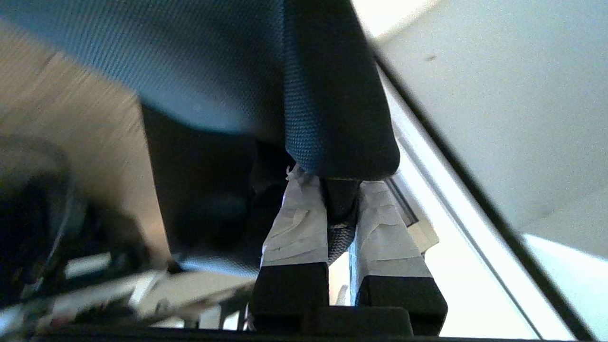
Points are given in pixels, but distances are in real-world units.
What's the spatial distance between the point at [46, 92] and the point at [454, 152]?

around 66.8 cm

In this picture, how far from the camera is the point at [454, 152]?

around 55.2 cm

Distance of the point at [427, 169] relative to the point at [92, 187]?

around 72.7 cm

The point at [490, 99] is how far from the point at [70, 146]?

around 77.0 cm

